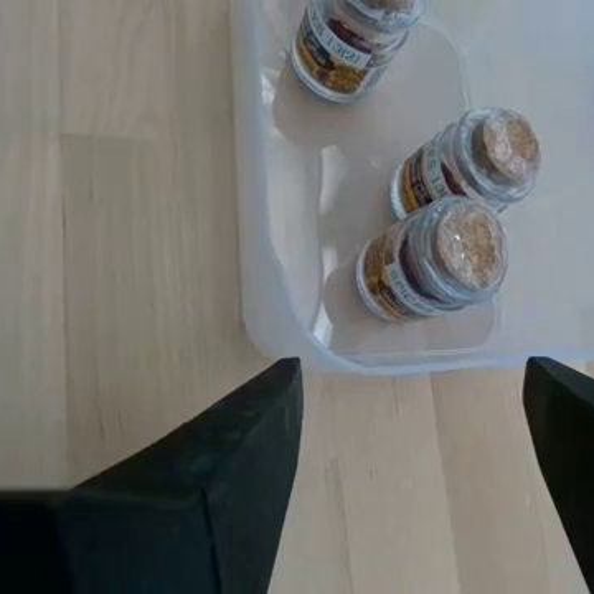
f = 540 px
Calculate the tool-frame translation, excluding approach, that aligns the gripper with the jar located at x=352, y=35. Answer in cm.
1.6 cm to the left and 7.7 cm up
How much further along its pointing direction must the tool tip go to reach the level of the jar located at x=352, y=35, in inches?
5.1 in
